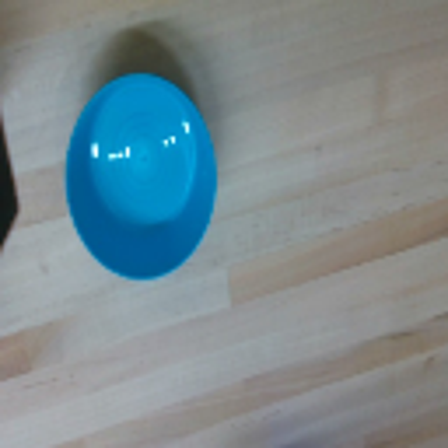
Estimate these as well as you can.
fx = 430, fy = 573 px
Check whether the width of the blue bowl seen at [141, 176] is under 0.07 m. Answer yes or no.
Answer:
no
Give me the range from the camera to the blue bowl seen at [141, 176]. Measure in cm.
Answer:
37.7 cm
